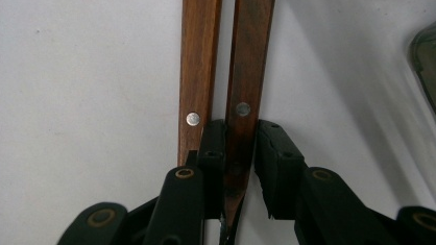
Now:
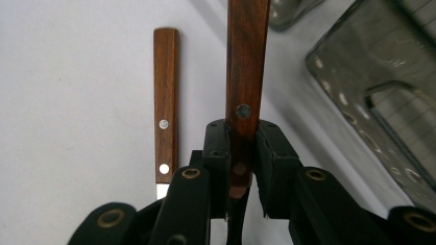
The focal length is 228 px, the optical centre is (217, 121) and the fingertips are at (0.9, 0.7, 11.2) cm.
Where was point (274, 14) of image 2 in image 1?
out of view
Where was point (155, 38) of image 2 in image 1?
out of view
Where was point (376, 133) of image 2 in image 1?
out of view
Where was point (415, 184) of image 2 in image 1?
out of view
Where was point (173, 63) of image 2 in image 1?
[213, 27]
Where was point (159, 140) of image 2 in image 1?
[185, 140]
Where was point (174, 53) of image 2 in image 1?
[216, 12]
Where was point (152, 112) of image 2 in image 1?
[177, 99]
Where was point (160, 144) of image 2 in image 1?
[186, 145]
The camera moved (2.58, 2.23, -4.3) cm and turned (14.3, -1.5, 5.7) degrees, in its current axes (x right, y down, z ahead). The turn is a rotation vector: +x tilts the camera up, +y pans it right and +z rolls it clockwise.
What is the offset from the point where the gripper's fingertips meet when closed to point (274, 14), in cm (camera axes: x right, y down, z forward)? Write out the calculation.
In image 1: out of view, so can't triangulate
Estimated depth ≈ 13.0 cm
Right of the camera = (x − centre x) × depth ÷ focal length = (274 − 217) × 13.0 ÷ 228 = 3.2 cm
Down from the camera = (y − centre y) × depth ÷ focal length = (14 − 121) × 13.0 ÷ 228 = -6.1 cm
From the fingertips = (right, down, depth) − fingertips = (3.2, -6.1, 13.0) − (0.9, 0.7, 11.2) = (2.3, -6.8, 1.8) cm
Would closing now pinch that exact spot? no
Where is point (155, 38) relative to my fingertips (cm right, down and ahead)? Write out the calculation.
In image 1: out of view, so can't triangulate
Estimated depth ≈ 14.2 cm
Right of the camera = (x − centre x) × depth ÷ focal length = (155 − 217) × 14.2 ÷ 228 = -3.9 cm
Down from the camera = (y − centre y) × depth ÷ focal length = (38 − 121) × 14.2 ÷ 228 = -5.2 cm
From the fingertips = (right, down, depth) − fingertips = (-3.9, -5.2, 14.2) − (0.9, 0.7, 11.2) = (-4.8, -5.9, 3.0) cm
Would closing now pinch that exact spot? no
